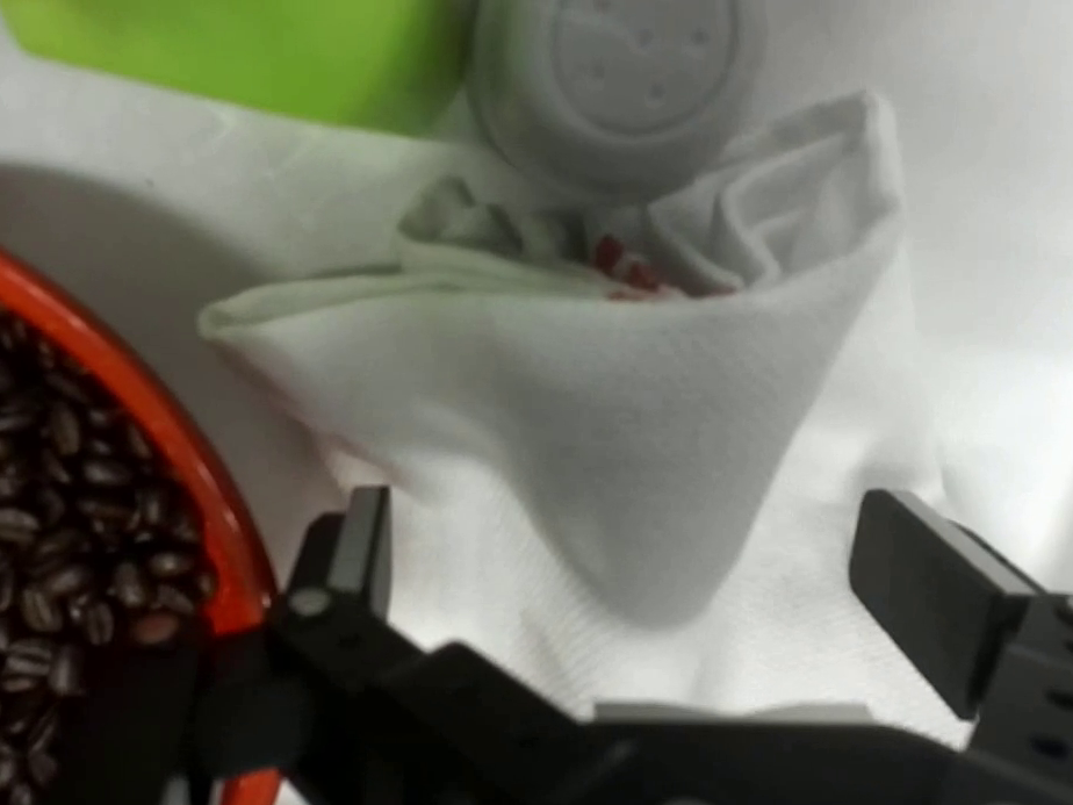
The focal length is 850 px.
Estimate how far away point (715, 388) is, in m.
0.14
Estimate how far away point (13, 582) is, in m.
0.17
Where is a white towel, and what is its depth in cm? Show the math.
Pixel: (625, 503)
Opposite edges: (345, 483), (923, 413)
Size in pixels = sqrt((923 - 345)**2 + (483 - 413)**2) = 582 px
True size ~ 11.6 cm
Depth = focal length * true size / size in pixels = 850 * 11.6 / 582 = 16.9 cm
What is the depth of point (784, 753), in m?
0.09
